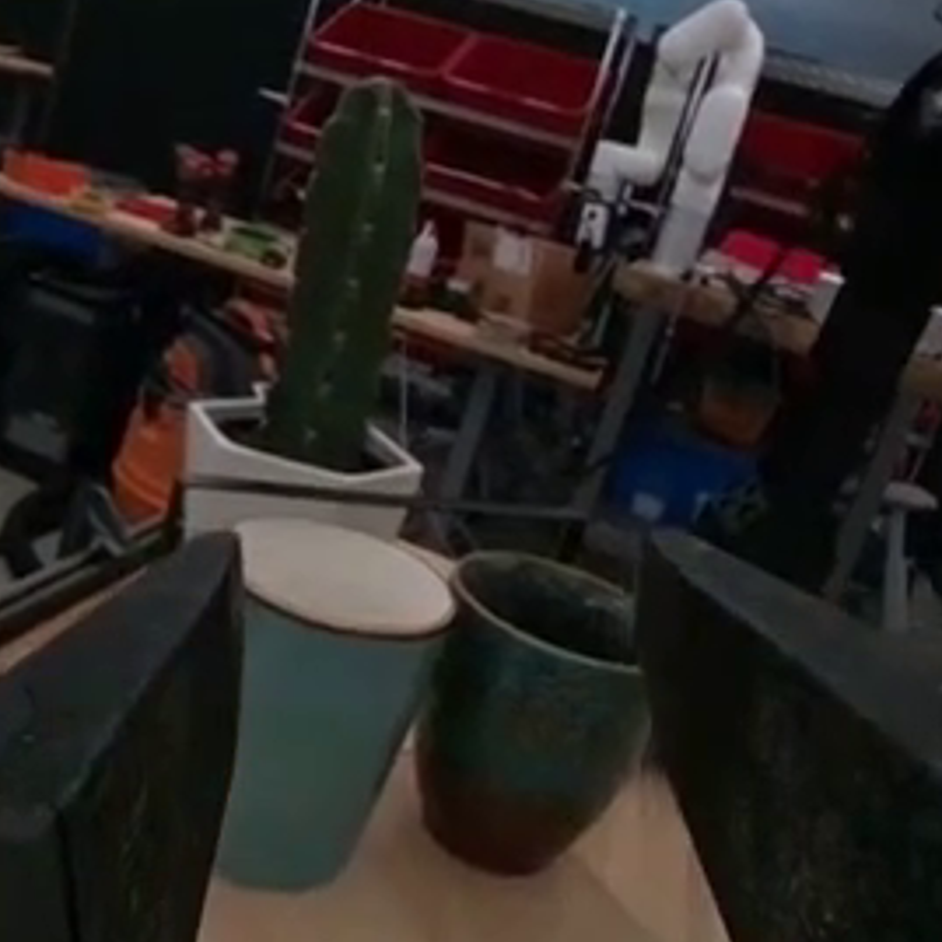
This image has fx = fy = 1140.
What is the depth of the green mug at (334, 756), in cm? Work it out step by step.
Real span ~ 13.4 cm
Endpoints: (328, 881), (347, 531)
Span in pixels = sqrt((347 - 328)**2 + (881 - 531)**2) = 351 px
Depth = focal length * real span / span in pixels = 1140 * 13.4 / 351 = 43.5 cm
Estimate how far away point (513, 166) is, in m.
3.514
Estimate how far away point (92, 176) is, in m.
3.246
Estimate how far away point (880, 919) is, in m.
0.067
